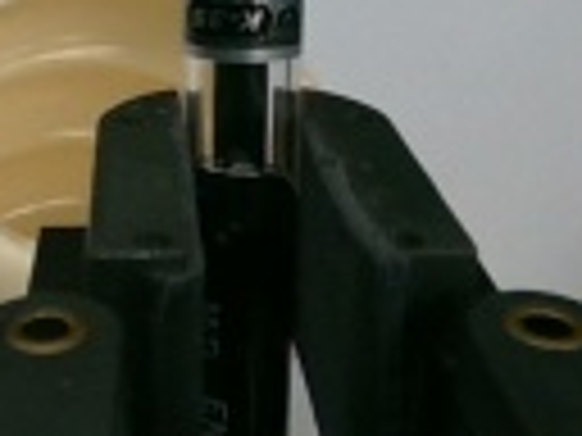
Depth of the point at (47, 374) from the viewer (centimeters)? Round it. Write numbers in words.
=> seven centimetres
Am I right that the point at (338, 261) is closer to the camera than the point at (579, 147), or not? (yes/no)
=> yes
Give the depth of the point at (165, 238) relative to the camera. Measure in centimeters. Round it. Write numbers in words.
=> eight centimetres
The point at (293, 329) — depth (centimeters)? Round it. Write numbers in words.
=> ten centimetres
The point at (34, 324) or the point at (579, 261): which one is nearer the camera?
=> the point at (34, 324)
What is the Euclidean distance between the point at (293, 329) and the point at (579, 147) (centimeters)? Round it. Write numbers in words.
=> twenty-nine centimetres
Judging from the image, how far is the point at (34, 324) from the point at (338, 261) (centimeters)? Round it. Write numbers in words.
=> three centimetres
